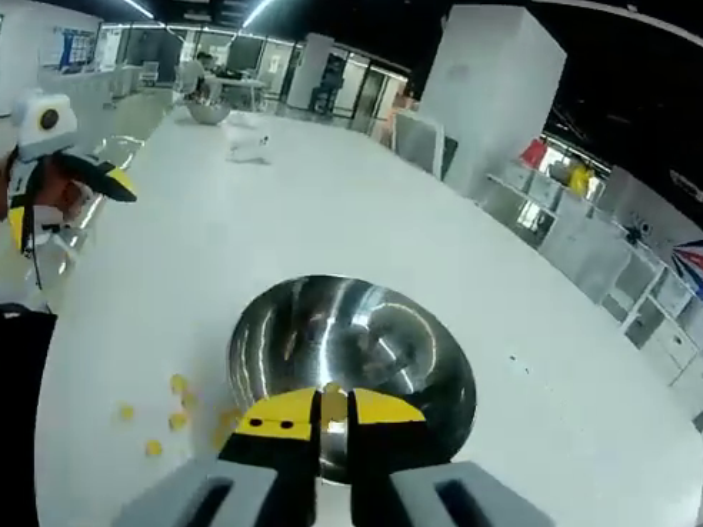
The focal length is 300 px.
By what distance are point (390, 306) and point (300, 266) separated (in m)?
0.20

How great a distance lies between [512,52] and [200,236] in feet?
10.09

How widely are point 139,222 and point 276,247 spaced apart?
0.24 metres

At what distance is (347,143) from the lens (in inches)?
55.48

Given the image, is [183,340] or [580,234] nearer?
[183,340]

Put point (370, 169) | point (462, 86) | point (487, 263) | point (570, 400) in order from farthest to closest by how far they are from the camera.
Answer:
1. point (462, 86)
2. point (370, 169)
3. point (487, 263)
4. point (570, 400)

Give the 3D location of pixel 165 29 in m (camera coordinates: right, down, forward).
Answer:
(-4.063, -5.124, 4.126)

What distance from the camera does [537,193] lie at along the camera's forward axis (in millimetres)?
2130

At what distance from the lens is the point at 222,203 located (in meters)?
0.53

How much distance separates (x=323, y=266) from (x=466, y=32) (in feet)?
11.33

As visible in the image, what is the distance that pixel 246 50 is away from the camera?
196.60 inches

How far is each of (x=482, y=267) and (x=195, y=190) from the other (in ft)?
2.11

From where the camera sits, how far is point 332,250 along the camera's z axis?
51.1cm

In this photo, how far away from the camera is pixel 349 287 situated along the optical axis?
291 millimetres

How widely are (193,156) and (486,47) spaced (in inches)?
119.82

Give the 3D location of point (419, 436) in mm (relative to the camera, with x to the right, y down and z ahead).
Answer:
(20, 50, 75)

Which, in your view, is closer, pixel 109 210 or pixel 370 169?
pixel 109 210

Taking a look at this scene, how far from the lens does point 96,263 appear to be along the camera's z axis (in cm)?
29.3

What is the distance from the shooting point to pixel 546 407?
331 millimetres

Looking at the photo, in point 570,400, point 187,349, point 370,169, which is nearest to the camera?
point 187,349

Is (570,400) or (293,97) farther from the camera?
(293,97)

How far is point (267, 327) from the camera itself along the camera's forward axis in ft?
0.76

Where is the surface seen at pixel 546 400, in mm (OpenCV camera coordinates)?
(289, 206, 343)
